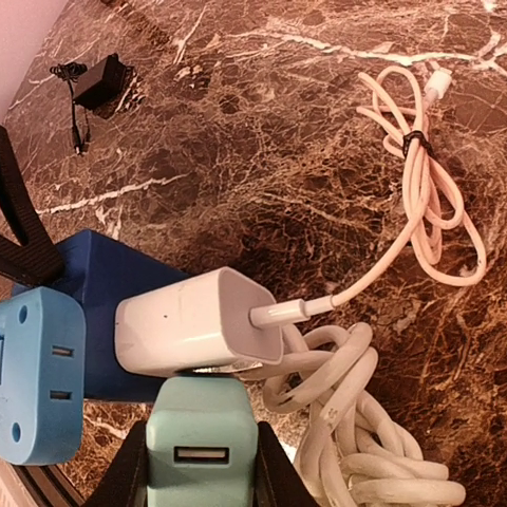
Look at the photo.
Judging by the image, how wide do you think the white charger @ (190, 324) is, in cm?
It measures about 2.6 cm.

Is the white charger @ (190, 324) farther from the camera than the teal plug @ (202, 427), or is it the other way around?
The white charger sits farther back.

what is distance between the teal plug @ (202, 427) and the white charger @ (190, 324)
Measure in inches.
About 1.2 in, straight-line.

